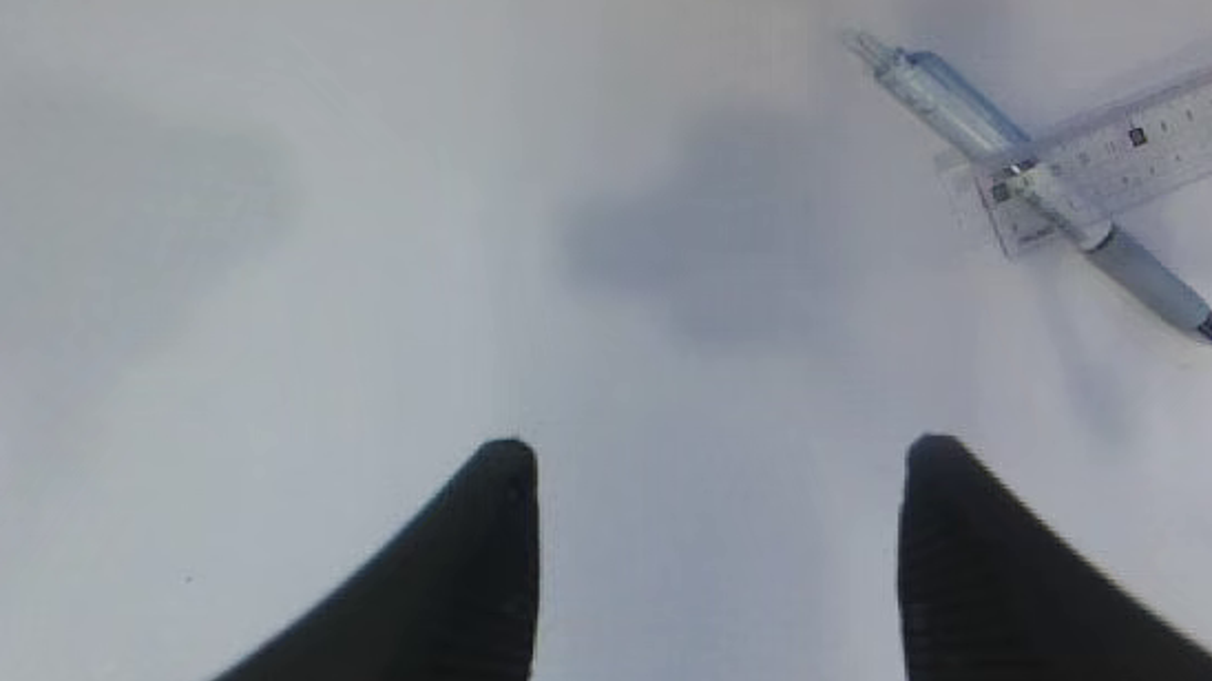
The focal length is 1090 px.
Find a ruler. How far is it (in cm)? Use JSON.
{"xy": [1122, 155], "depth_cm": 32.8}
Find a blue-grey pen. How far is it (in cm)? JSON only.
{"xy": [925, 82], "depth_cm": 31.7}
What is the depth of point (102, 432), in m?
0.26
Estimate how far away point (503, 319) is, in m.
0.29
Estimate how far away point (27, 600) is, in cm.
25.1
